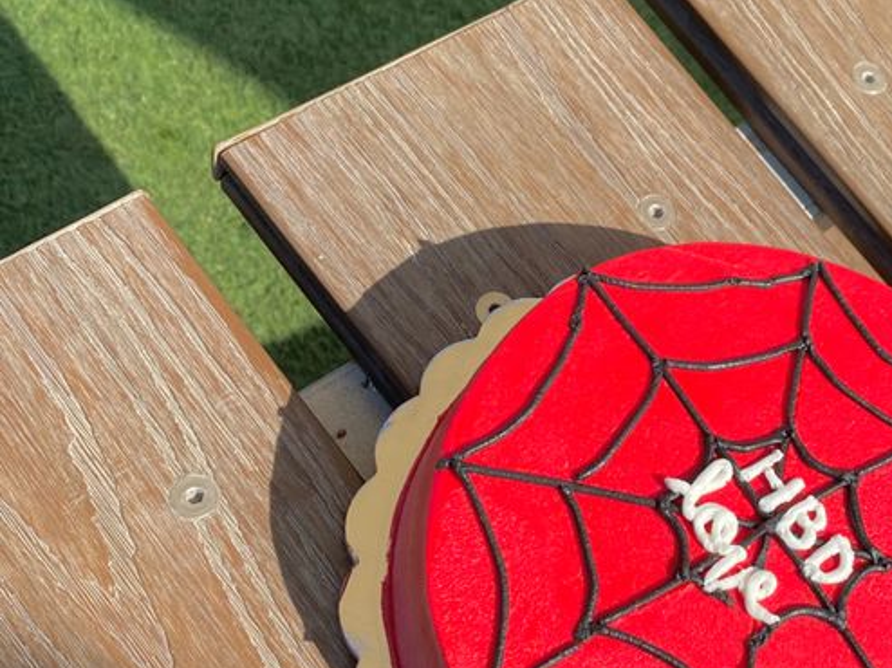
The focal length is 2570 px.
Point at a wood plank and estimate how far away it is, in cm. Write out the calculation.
Location: (499, 176)
Endpoints: (255, 224), (726, 127)
Size in pixels = sqrt((726 - 255)**2 + (224 - 127)**2) = 481 px
Actual size ~ 15.7 cm
Depth = focal length * actual size / size in pixels = 2570 * 15.7 / 481 = 83.9 cm
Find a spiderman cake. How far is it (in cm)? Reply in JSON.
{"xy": [712, 602], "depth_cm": 69.1}
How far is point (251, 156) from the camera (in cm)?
82.7
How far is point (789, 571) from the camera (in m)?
0.697
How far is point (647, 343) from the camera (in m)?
0.725
